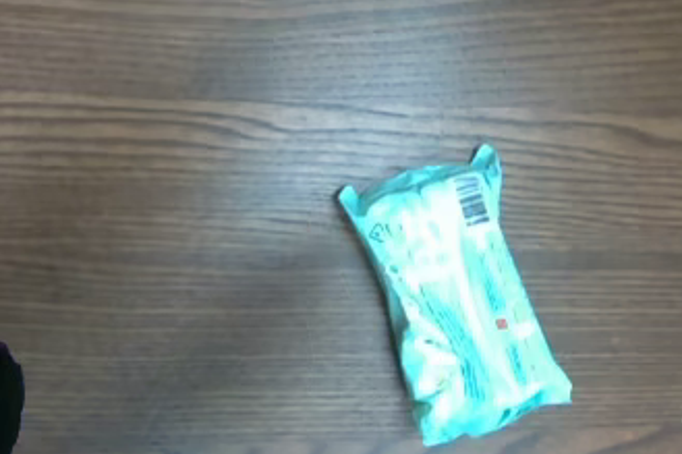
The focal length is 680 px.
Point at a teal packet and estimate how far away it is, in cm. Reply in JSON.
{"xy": [481, 370], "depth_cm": 30.9}
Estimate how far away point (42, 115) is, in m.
0.307
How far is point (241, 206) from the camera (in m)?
0.321
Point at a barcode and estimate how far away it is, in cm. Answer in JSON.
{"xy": [467, 183], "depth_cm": 32.0}
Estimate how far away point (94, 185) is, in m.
0.309
